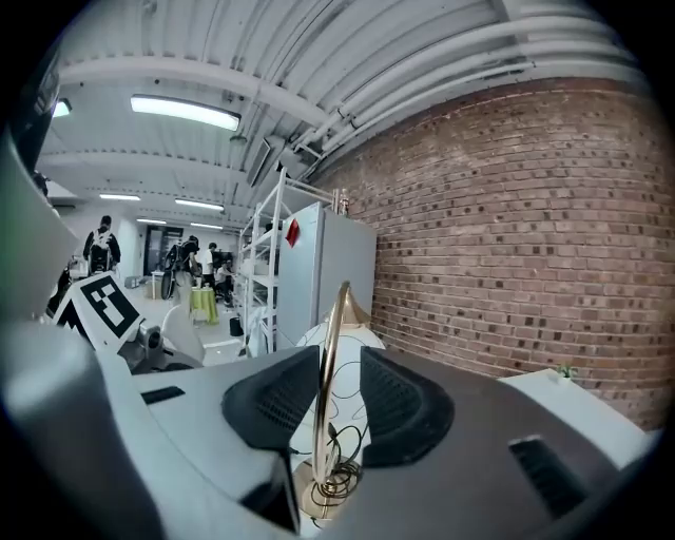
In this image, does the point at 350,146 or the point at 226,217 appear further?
the point at 226,217

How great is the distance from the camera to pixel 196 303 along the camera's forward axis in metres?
2.306

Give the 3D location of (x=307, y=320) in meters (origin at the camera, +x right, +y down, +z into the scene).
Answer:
(-0.171, 0.290, 0.838)

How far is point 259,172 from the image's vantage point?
2.136m

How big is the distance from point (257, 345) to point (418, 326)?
4.698ft

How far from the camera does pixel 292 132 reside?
5.490 feet

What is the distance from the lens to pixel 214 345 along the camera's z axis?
0.953 meters

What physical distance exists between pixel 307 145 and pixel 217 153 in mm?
1698

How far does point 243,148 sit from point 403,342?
3.149 meters

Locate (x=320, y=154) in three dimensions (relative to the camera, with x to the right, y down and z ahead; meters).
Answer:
(-0.220, -1.334, 1.651)

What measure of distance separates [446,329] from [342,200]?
104.5 centimetres

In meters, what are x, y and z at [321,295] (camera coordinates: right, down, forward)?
(-0.096, 0.158, 0.863)

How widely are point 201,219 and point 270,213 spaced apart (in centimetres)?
406.3

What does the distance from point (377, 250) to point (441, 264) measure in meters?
0.511

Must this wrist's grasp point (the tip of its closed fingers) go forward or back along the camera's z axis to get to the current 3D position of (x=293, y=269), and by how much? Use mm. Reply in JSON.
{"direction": "forward", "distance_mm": 877}

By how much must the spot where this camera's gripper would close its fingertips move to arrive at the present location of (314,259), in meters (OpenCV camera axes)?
(-0.118, -0.091, 0.722)

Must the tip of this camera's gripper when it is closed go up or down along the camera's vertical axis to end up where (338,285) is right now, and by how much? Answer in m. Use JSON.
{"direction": "down", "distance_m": 0.055}

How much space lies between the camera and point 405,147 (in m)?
1.071

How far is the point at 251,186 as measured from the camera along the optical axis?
97.13 inches

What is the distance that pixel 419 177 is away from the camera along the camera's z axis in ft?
3.269

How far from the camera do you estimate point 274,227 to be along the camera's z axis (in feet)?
3.917

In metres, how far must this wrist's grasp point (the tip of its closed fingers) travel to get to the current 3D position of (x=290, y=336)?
1.014

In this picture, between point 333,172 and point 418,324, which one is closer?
point 418,324

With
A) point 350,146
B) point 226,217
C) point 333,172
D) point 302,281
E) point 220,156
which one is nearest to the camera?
point 302,281

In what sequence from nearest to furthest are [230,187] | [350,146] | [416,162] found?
[416,162] < [350,146] < [230,187]

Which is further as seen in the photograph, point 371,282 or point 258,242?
point 258,242

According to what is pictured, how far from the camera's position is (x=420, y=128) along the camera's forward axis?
3.154 feet
